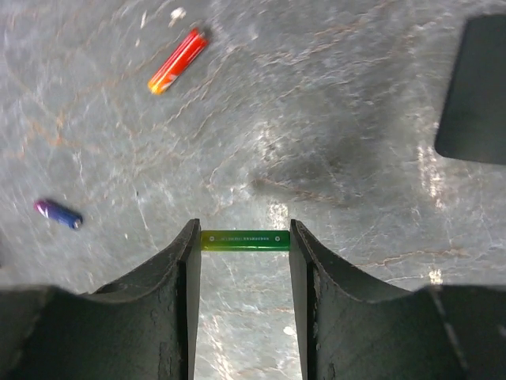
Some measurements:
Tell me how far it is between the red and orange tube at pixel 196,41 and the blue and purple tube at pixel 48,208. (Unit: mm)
183
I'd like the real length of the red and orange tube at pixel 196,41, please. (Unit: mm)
44
